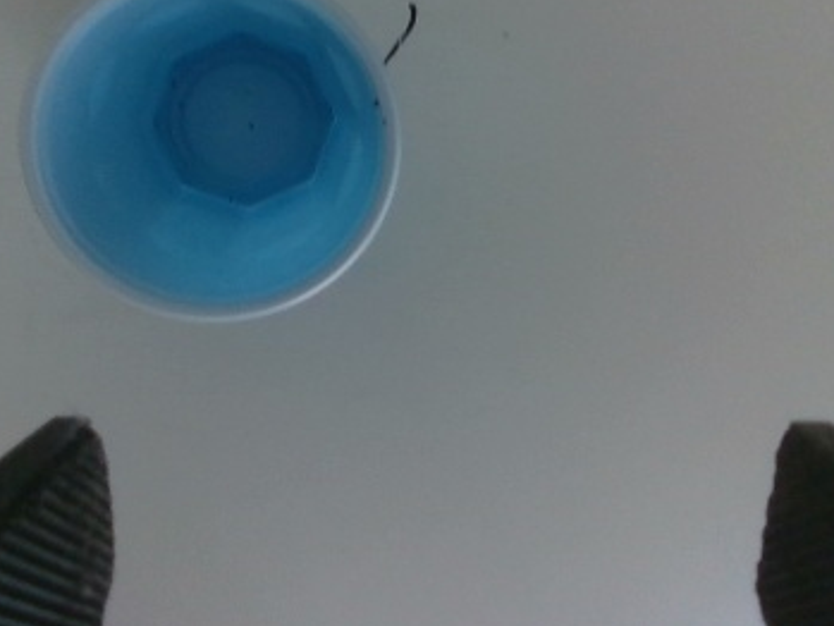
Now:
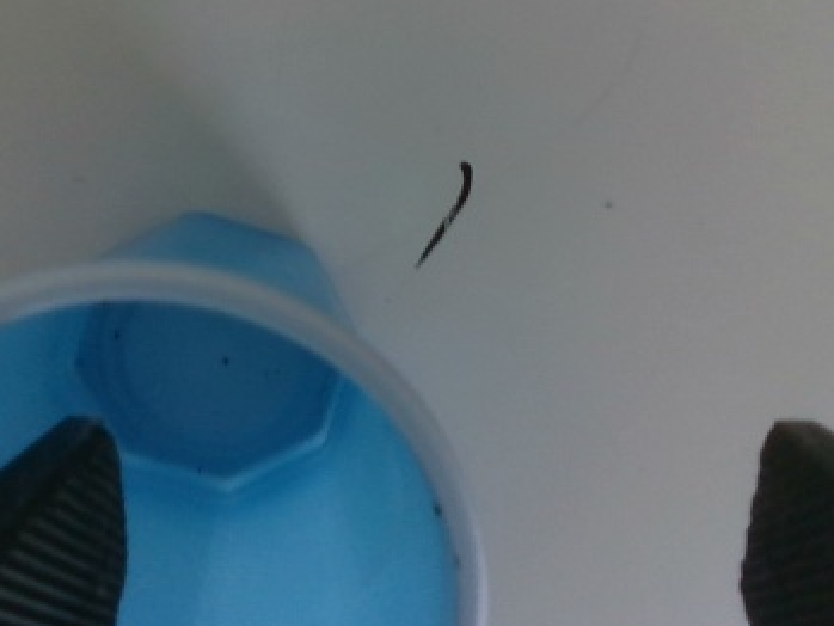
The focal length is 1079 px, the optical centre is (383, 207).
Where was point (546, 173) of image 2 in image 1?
[465, 11]
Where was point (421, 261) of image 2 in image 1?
[382, 66]
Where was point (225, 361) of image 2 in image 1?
[251, 126]
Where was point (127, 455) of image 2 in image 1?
[184, 186]
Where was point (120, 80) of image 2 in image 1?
out of view
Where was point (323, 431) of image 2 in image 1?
[314, 178]
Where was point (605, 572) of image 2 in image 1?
[500, 291]
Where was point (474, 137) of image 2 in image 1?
out of view
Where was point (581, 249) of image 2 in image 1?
[487, 64]
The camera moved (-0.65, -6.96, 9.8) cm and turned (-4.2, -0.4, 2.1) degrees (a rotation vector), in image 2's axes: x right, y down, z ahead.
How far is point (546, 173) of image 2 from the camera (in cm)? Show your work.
In image 1: (465, 11)
Lens distortion: small
With the camera's turn undone = (465, 11) rotated by (4.2, 0.4, -2.1) degrees = (465, -75)
Shift in y = -75 − 173 = -248 px
Pixels from centre = -75 − 207 = -282 px
Depth = (focal length × move down − pixels from centre × move ahead) ÷ shift = (1079 × (-6.96) − (-282) × 9.8) ÷ (-248) = (-7509.84 − (-2763.6)) ÷ (-248) = -4746.24 ÷ (-248) = 19.1 cm
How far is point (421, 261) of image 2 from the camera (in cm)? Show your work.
In image 1: (382, 66)
Lens distortion: small
With the camera's turn undone = (382, 66) rotated by (4.2, 0.4, -2.1) degrees = (383, -15)
Shift in y = -15 − 261 = -276 px
Pixels from centre = -15 − 207 = -222 px
Depth = (focal length × move down − pixels from centre × move ahead) ÷ shift = (1079 × (-6.96) − (-222) × 9.8) ÷ (-276) = (-7509.84 − (-2175.6)) ÷ (-276) = -5334.24 ÷ (-276) = 19.3 cm
